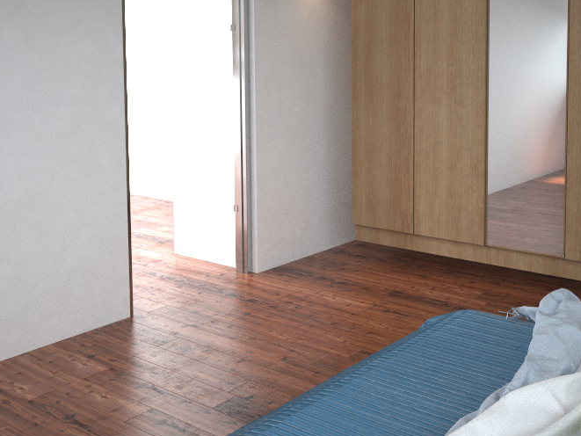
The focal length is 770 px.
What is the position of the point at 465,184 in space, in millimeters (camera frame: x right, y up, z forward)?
(969, 191, 4278)

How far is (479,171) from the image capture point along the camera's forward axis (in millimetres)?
4212

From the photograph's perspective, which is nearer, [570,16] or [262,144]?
[570,16]

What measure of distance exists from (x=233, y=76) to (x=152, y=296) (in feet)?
4.31

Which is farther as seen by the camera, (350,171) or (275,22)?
(350,171)

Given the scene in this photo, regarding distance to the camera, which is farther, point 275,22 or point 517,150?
point 275,22

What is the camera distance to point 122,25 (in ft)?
11.9

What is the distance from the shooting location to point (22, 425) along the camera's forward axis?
281cm

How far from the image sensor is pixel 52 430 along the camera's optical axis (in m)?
2.78

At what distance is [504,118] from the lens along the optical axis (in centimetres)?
407

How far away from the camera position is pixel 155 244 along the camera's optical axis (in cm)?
527

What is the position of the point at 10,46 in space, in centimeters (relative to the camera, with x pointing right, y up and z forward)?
(-118, 72, 315)

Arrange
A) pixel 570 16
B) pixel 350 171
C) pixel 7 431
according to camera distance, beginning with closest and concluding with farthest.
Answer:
pixel 7 431 < pixel 570 16 < pixel 350 171

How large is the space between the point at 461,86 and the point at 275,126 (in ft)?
3.65

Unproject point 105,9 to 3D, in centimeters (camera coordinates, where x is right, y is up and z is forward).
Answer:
(-87, 97, 349)

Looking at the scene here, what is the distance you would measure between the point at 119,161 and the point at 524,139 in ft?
6.84

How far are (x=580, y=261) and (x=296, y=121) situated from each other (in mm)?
1796

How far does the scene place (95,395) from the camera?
9.98ft

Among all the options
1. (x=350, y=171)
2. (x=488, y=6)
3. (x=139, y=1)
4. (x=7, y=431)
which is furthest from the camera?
(x=139, y=1)

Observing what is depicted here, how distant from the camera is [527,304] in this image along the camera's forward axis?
4023mm

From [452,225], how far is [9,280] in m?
2.37

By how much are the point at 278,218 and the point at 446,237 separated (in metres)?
1.00

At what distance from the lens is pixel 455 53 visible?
416 centimetres
